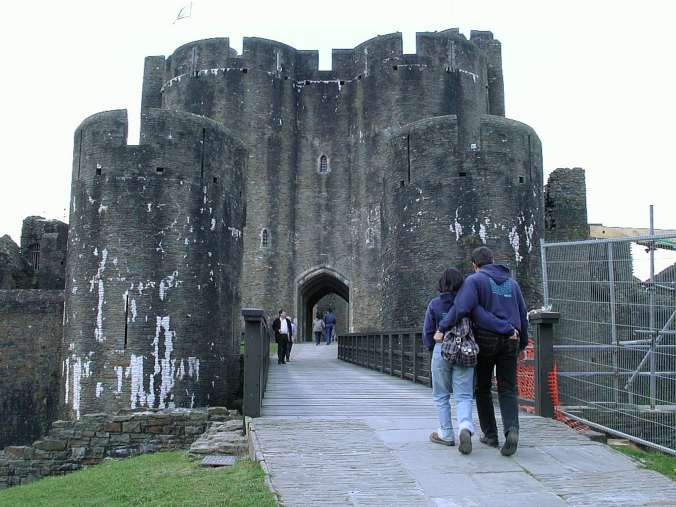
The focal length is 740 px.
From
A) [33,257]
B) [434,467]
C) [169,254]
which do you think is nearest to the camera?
[434,467]

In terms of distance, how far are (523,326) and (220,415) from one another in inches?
259

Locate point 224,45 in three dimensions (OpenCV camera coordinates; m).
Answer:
(-4.12, -7.55, 26.88)

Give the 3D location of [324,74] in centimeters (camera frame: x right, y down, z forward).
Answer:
(-52, -681, 2819)

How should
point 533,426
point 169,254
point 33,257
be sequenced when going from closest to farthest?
point 533,426 → point 169,254 → point 33,257

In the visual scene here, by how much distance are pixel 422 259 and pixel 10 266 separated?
12.9 metres

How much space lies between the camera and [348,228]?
2725 cm

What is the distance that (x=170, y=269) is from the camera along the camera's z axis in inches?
610

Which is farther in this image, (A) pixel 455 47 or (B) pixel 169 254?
(A) pixel 455 47

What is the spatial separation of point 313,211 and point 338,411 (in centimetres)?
1985

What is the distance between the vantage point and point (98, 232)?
51.0ft

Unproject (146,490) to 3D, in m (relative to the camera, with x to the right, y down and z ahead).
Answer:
(-1.45, 1.79, 5.59)

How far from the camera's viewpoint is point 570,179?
22.8 metres

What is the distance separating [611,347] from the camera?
810 cm

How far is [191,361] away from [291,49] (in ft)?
53.1

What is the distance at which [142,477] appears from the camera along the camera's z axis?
6.36 m

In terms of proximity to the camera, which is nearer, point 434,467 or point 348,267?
point 434,467

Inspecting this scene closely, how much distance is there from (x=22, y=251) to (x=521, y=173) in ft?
59.6

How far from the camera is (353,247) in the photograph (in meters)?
27.0

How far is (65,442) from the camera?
10.9 metres

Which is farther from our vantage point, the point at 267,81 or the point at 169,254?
the point at 267,81

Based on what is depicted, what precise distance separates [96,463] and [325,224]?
17.5 meters

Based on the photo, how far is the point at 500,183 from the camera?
16.2 m
